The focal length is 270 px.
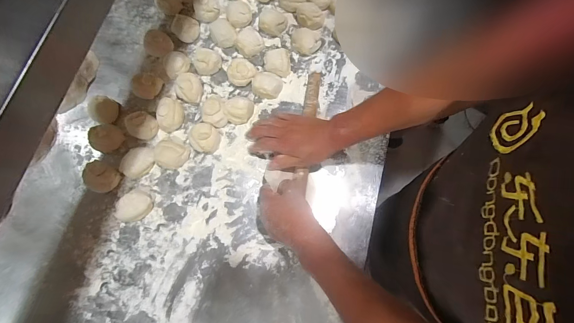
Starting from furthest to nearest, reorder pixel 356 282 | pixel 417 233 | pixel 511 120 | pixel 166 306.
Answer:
1. pixel 166 306
2. pixel 417 233
3. pixel 356 282
4. pixel 511 120

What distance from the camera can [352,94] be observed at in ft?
1.773

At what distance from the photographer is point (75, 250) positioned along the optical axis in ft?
1.464

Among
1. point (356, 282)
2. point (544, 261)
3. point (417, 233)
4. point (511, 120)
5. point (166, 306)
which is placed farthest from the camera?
point (166, 306)

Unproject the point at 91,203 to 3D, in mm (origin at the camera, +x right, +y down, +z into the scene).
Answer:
(-336, 72, 467)

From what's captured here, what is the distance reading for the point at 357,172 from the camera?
1.637 ft

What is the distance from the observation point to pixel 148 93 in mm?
511

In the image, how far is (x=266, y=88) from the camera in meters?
0.513

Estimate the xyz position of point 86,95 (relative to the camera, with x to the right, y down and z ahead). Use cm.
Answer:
(-38.2, -12.6, 51.8)

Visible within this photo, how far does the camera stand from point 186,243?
46.2 centimetres

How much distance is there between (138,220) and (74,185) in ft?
0.424

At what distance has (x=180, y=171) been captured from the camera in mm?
491

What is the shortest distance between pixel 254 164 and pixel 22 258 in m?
0.405

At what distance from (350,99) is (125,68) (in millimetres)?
452

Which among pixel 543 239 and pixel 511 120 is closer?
pixel 543 239

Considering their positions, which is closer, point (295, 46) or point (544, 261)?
point (544, 261)

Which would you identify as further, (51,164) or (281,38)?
(281,38)

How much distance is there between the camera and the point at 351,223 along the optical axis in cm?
47.6

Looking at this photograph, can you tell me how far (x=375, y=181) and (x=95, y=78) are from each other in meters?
0.564

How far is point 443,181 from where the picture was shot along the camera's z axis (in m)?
0.334

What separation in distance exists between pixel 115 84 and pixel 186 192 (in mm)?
262

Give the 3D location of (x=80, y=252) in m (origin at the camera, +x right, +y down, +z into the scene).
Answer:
(-0.338, 0.149, 0.445)

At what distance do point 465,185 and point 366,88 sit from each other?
313mm
